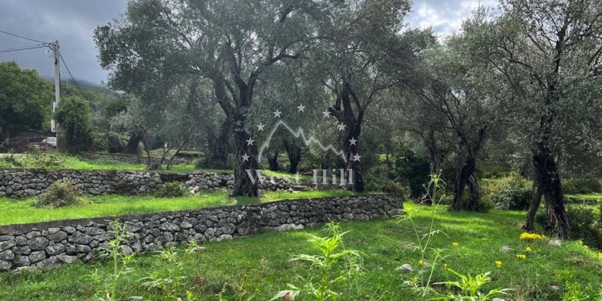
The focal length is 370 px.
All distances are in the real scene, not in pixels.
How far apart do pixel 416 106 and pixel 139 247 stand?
1400 cm

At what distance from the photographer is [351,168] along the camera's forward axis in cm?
1830

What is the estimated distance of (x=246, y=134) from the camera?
14.6 meters

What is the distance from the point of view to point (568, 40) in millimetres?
10883

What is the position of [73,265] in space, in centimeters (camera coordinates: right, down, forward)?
(-415, 209, 677)

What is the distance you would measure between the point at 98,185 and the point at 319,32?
1106 cm

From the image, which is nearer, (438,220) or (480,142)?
(438,220)

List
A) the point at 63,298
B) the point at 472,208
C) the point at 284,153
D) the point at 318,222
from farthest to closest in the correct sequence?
the point at 284,153
the point at 472,208
the point at 318,222
the point at 63,298

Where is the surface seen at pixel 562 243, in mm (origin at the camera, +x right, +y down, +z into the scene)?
(6216, 2199, 8812)

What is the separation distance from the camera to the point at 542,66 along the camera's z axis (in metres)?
10.3

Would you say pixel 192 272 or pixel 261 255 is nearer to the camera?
pixel 192 272

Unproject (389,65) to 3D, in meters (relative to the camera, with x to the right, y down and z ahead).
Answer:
(3.51, -3.37, 14.70)

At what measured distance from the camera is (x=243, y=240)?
30.1 feet

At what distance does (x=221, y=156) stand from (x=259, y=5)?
53.0 feet

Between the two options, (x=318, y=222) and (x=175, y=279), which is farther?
(x=318, y=222)

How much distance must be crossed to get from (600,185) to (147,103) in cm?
3004

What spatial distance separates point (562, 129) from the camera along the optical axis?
9656 millimetres

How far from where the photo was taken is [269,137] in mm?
14109

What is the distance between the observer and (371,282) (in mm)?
5910

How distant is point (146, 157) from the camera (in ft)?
105

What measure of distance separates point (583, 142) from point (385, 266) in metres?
6.55

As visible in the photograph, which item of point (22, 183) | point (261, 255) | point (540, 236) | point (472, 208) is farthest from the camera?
point (472, 208)

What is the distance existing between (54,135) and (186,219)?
39.3m
